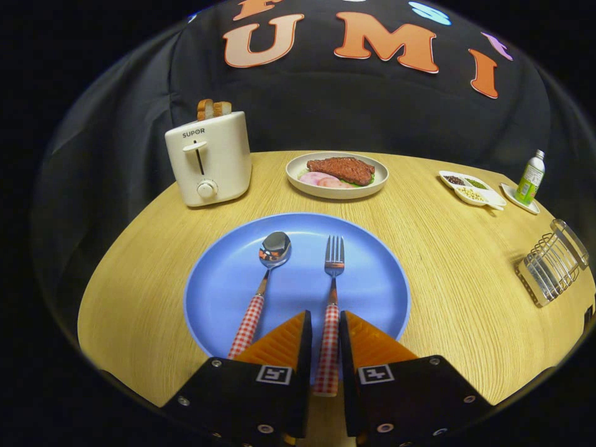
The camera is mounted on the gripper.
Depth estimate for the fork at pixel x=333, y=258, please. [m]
0.213 meters
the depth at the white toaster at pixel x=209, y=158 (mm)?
274 millimeters
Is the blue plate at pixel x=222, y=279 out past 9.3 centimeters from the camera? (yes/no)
yes
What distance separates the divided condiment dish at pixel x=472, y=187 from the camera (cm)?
32.4 centimeters
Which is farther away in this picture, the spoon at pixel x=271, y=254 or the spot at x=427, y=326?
the spoon at pixel x=271, y=254
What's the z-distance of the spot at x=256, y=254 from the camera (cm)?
22.5 centimeters
